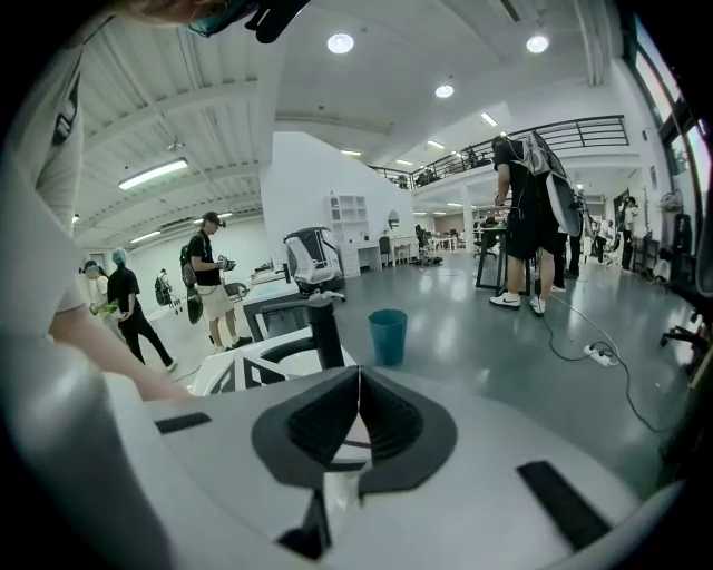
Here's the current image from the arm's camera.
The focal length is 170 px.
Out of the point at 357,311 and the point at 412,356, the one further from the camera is the point at 357,311.
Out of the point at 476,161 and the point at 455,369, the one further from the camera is the point at 476,161.
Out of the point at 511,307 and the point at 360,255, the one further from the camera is the point at 360,255.
